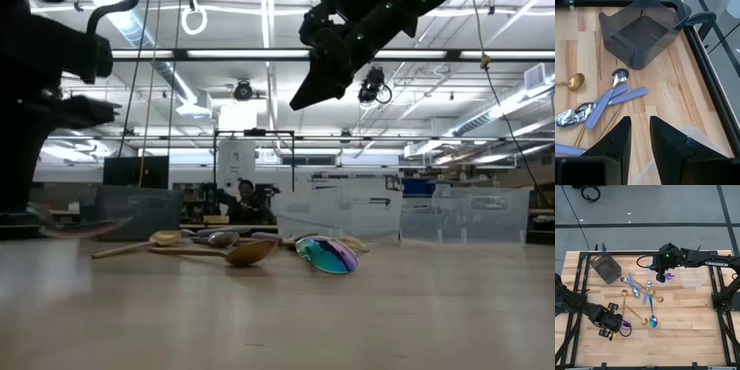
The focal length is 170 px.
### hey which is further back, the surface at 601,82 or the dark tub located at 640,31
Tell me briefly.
The dark tub located at 640,31 is the farther one.

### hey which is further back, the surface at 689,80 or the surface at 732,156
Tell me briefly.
The surface at 689,80 is the farther one.

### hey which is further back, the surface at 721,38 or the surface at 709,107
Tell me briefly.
The surface at 721,38 is the farther one.

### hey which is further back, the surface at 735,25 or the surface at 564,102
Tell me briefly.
The surface at 735,25 is the farther one.

